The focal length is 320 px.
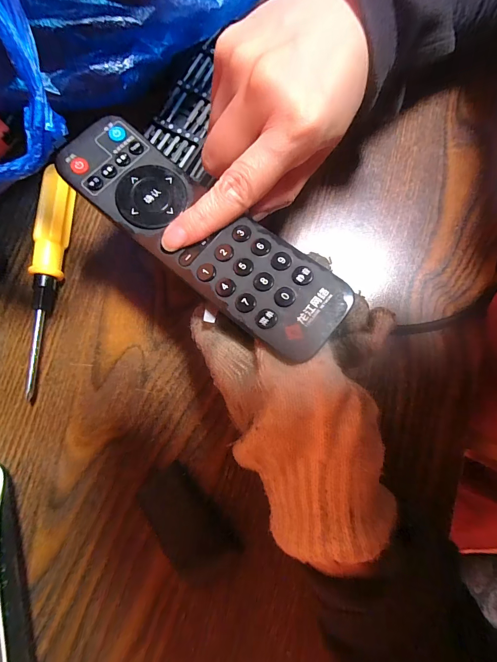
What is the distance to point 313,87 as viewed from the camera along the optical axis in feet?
0.439

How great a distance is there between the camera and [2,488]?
19.2 cm

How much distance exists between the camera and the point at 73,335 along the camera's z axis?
22.3cm

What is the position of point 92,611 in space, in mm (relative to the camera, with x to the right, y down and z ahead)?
(-93, 167, 193)

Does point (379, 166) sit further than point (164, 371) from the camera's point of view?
Yes

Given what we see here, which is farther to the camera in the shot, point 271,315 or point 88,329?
point 88,329

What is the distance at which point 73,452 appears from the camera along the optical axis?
210 mm

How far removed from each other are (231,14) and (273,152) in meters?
0.139

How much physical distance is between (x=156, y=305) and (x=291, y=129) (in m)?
0.140

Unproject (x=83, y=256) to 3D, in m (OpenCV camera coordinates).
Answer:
(-0.119, -0.053, 0.233)

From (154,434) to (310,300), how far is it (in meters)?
0.140

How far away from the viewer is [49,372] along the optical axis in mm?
218

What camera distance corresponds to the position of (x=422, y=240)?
0.235 m

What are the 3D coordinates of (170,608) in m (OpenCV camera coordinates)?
(-0.046, 0.164, 0.191)

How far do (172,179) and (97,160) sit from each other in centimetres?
3.7

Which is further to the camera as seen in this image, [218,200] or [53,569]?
[53,569]

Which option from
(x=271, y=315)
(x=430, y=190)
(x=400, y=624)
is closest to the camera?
(x=271, y=315)

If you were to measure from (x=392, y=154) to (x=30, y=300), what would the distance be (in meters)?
0.285

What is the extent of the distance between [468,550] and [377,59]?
17.75 inches

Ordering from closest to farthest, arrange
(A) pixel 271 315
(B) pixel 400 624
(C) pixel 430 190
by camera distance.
(A) pixel 271 315, (B) pixel 400 624, (C) pixel 430 190

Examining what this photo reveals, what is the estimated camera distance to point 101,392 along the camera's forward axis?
0.216m

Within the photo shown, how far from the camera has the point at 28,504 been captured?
20.3cm

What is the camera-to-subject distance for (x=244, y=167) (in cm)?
14.2
